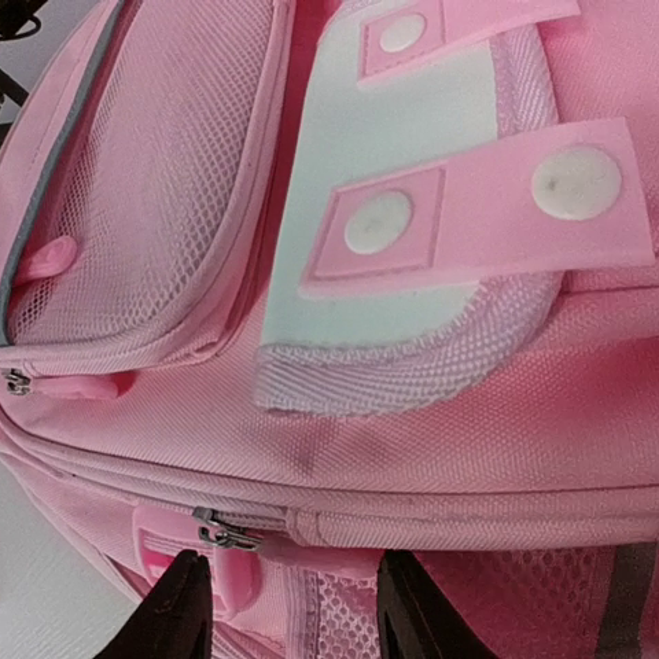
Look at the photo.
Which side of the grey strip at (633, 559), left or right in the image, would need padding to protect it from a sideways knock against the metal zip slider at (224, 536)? left
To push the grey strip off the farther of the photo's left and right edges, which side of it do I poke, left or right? right
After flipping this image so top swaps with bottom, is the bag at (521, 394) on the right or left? right
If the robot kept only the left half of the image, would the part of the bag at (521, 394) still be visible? no
